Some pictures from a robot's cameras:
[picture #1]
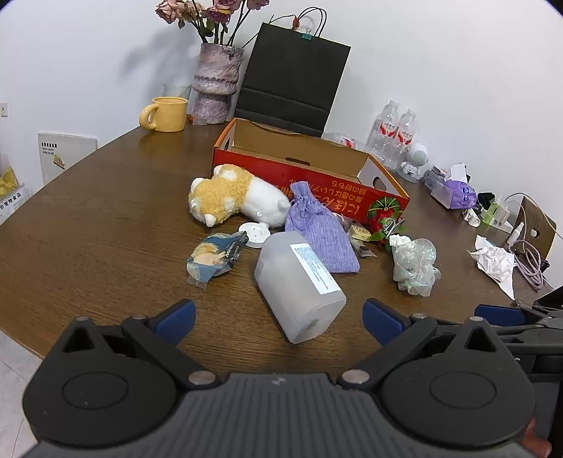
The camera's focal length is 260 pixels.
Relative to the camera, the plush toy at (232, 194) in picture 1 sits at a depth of 32cm.
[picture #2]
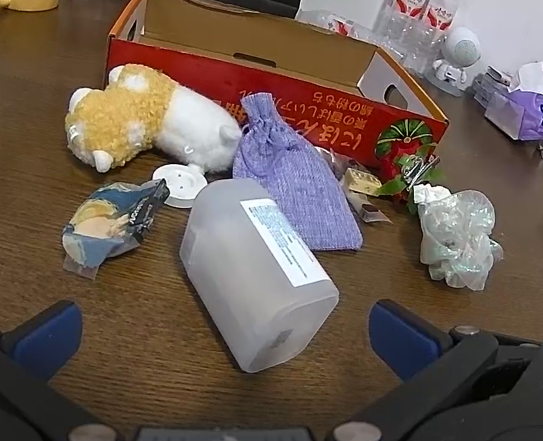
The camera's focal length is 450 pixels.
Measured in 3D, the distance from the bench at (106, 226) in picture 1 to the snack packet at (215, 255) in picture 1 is 15cm.
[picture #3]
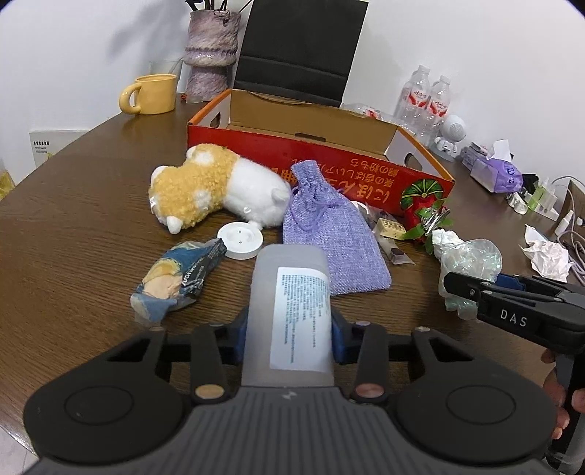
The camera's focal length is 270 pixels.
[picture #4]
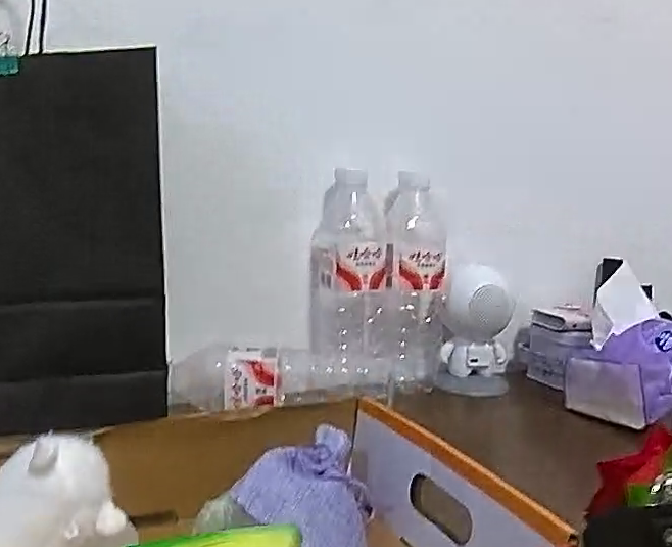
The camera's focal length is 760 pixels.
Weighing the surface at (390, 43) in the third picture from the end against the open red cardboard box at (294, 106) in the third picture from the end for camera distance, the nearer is the open red cardboard box at (294, 106) in the third picture from the end.
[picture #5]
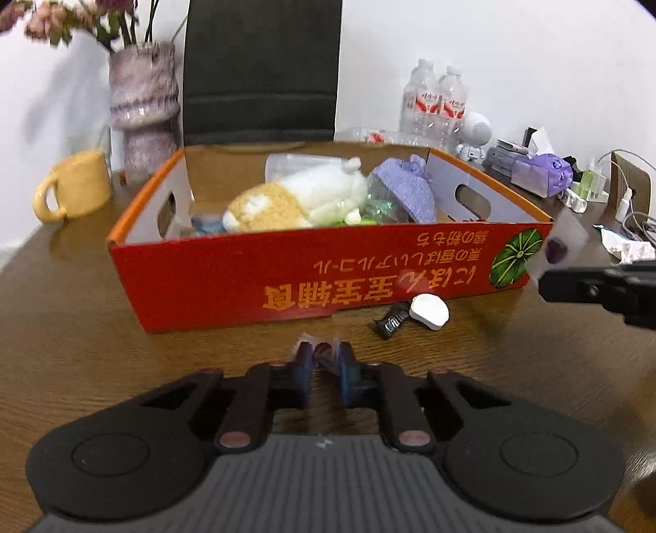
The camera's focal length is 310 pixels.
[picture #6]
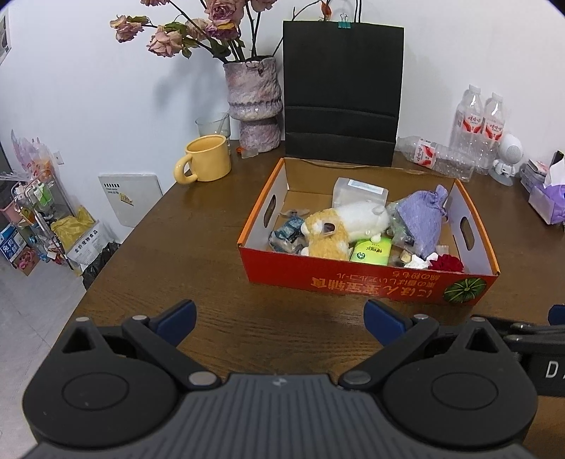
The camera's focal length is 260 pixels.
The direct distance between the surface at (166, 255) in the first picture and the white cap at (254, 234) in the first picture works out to 11cm.
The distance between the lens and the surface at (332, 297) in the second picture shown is 20cm.
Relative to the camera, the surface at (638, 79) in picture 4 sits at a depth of 93cm.
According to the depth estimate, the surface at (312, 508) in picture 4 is 39cm from the camera.
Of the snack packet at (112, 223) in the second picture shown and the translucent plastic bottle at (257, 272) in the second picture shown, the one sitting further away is the snack packet.
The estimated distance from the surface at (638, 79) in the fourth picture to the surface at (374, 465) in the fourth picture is 69cm.
